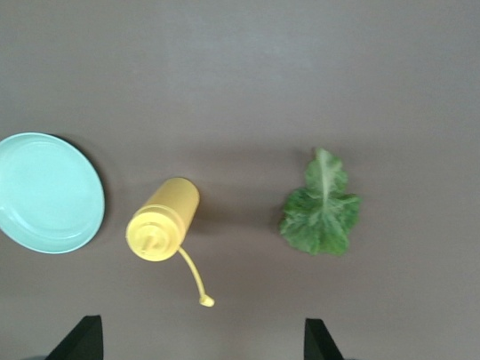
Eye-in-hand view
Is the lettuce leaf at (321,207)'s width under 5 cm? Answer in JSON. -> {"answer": false}
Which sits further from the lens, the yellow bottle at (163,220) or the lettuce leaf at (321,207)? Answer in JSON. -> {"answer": "lettuce leaf"}
